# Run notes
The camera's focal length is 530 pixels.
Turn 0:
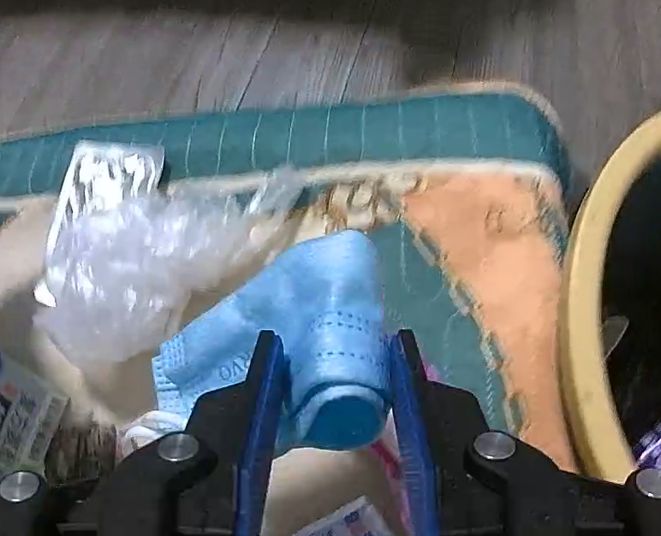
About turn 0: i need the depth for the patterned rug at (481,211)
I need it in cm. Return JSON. {"result_cm": 24.5}
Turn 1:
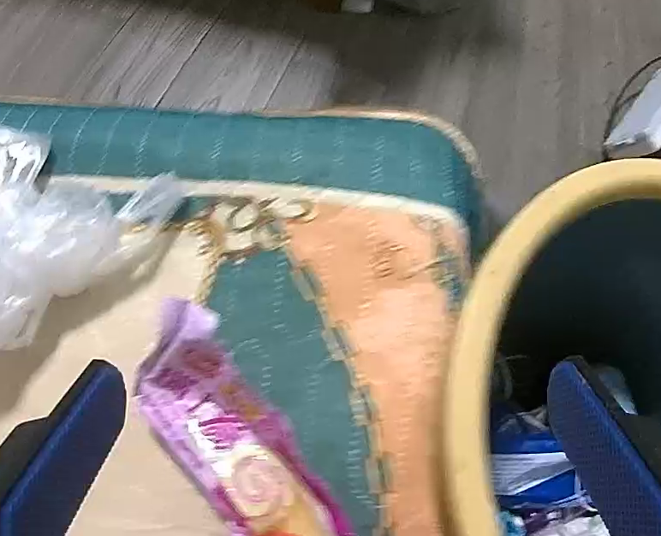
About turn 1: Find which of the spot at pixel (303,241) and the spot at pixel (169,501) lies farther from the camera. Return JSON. {"result": "spot at pixel (303,241)"}
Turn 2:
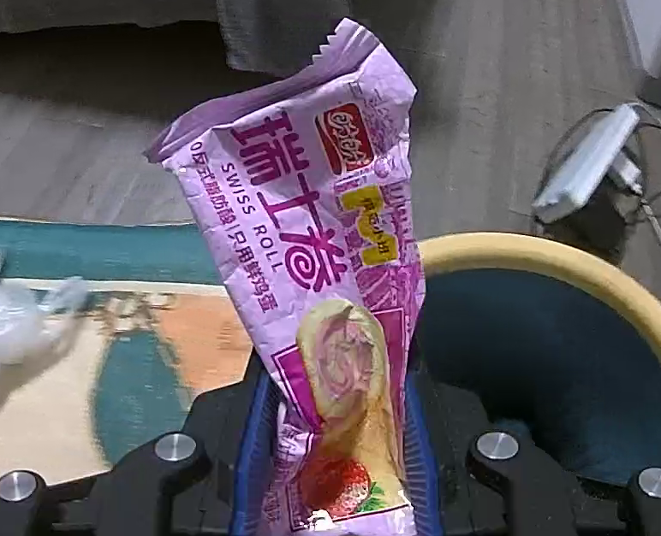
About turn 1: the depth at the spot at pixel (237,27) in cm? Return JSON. {"result_cm": 60.8}
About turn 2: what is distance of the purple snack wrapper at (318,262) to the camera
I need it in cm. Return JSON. {"result_cm": 11.1}
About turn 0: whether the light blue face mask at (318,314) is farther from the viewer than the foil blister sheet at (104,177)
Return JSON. {"result": false}
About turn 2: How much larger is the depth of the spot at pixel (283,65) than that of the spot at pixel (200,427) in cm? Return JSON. {"result_cm": 55.2}
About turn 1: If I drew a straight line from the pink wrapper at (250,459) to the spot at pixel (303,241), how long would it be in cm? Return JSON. {"result_cm": 9.7}
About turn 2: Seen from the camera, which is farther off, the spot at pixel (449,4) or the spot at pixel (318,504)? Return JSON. {"result": "spot at pixel (449,4)"}
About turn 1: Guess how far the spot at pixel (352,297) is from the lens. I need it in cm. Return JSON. {"result_cm": 22.3}
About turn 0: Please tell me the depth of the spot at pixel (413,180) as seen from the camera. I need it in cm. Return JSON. {"result_cm": 25.3}
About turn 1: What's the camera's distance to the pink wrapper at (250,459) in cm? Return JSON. {"result_cm": 17.9}
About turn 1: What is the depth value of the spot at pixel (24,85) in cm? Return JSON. {"result_cm": 55.8}
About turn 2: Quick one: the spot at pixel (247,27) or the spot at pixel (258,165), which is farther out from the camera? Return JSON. {"result": "spot at pixel (247,27)"}
